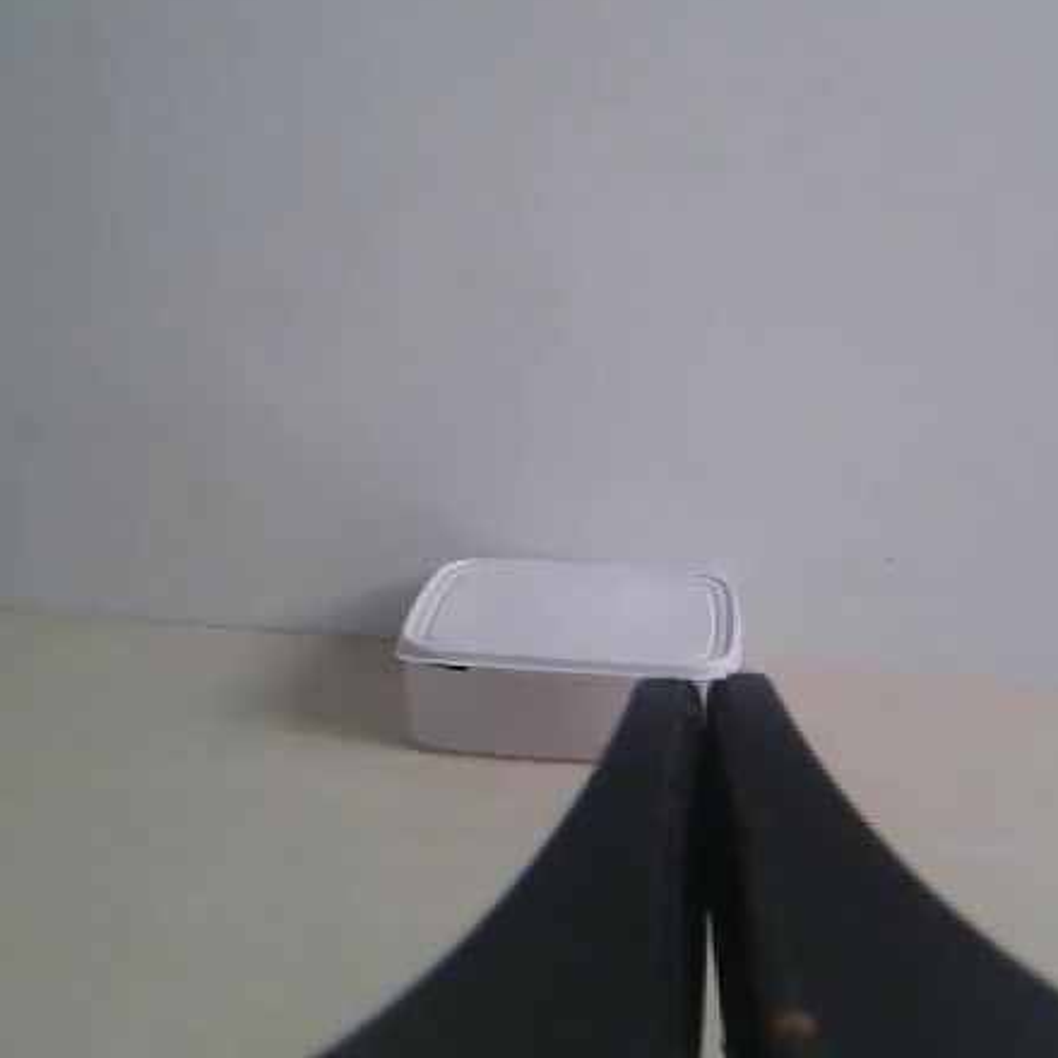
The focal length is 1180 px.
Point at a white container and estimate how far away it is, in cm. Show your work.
Location: (525, 655)
Edge pixels: (397, 650), (728, 670)
Apparent size = √((728 − 397)² + (670 − 650)²) = 332 px
Physical size ≈ 17.7 cm
Depth = focal length × physical size / apparent size = 1180 × 17.7 / 332 = 62.9 cm
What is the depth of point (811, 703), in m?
0.73
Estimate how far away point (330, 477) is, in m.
0.74
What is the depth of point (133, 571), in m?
0.78
